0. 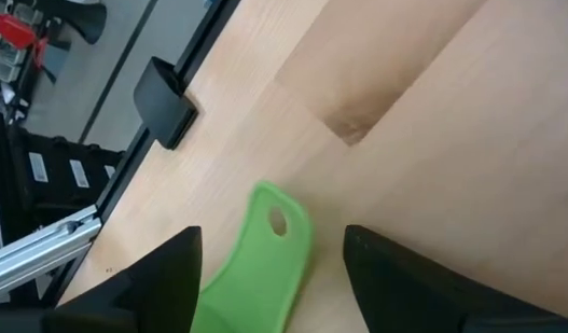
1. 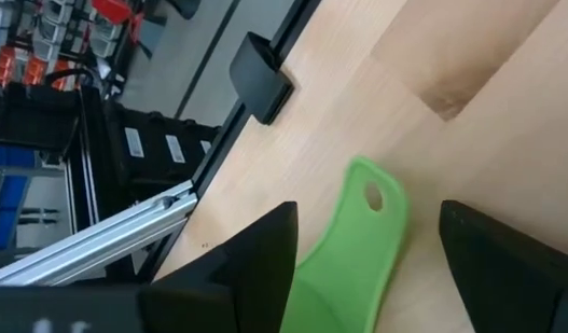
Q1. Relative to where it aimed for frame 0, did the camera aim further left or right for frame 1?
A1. Left.

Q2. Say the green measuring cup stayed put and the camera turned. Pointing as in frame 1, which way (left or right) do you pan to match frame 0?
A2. Right.

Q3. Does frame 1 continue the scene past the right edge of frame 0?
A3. No.

